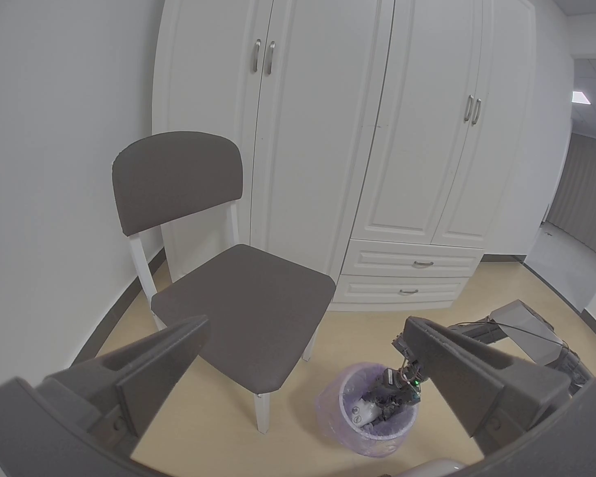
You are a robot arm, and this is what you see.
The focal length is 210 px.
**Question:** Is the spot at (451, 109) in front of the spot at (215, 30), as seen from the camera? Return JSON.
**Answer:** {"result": false}

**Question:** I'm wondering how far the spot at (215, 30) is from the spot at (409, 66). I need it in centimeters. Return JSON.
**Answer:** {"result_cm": 65.9}

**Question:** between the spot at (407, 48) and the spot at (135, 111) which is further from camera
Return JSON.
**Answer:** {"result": "spot at (135, 111)"}

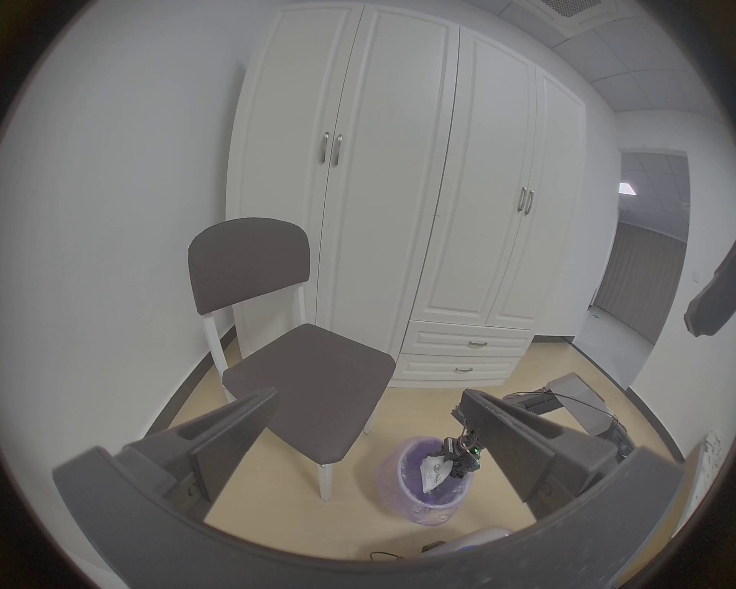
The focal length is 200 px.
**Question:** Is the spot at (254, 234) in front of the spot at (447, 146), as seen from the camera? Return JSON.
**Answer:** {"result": true}

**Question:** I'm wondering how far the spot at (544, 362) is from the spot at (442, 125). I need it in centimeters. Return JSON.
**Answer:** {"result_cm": 199.4}

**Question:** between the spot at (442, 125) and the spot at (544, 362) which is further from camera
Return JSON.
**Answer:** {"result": "spot at (544, 362)"}

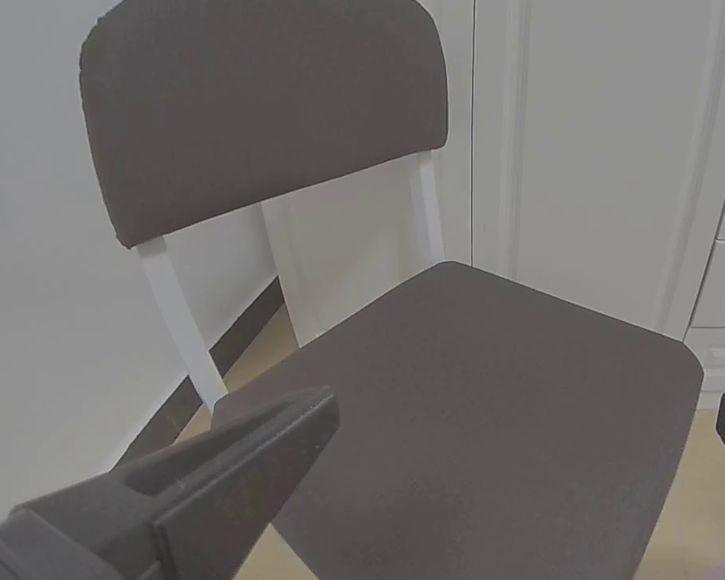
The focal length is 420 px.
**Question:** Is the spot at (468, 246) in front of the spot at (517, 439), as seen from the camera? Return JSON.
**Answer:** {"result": false}

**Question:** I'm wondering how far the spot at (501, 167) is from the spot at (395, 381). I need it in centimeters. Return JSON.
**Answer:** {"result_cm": 34.7}

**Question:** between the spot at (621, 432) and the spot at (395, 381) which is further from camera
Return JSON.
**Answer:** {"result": "spot at (395, 381)"}

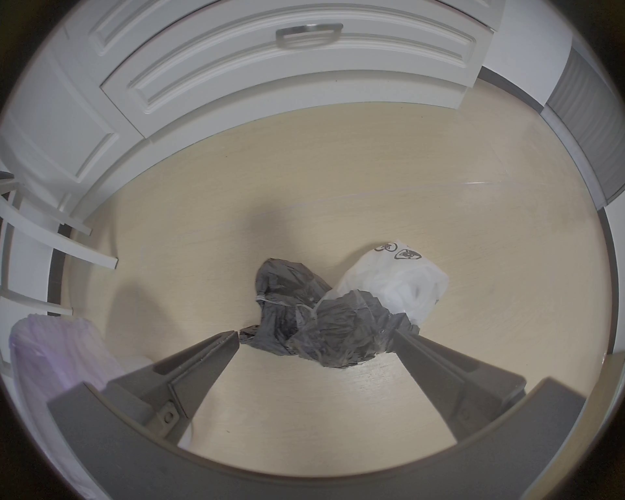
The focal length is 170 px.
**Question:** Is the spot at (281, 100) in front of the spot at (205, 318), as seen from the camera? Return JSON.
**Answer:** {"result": false}

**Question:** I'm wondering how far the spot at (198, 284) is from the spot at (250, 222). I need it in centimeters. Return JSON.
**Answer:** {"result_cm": 11.6}

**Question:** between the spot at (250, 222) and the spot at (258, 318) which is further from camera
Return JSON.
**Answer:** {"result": "spot at (250, 222)"}

